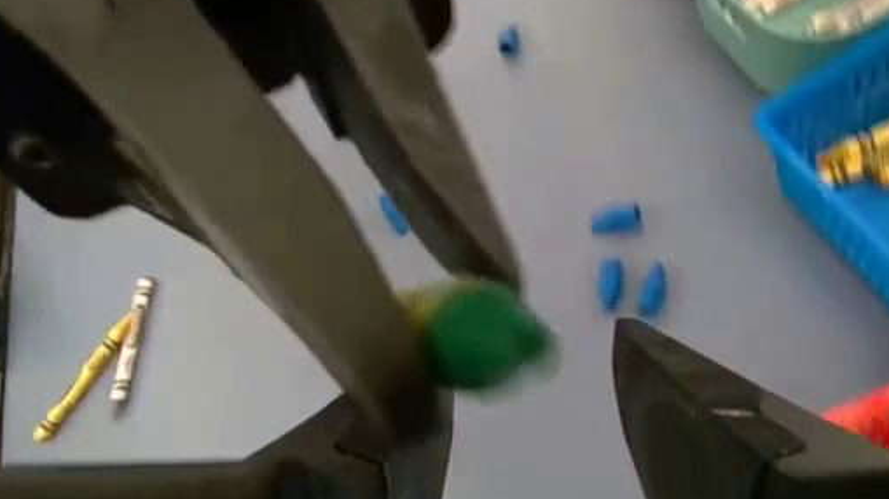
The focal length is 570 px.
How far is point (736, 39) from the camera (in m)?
0.26
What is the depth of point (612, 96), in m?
0.31
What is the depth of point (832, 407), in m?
0.22
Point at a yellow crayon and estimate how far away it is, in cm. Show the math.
Location: (98, 362)
Opposite edges: (38, 440), (130, 319)
Size in pixels = √((130 − 38)² + (440 − 319)²) = 152 px
True size ≈ 9.1 cm
Distance from the camera = focal length × true size ÷ size in pixels = 570 × 9.1 ÷ 152 = 34.1 cm
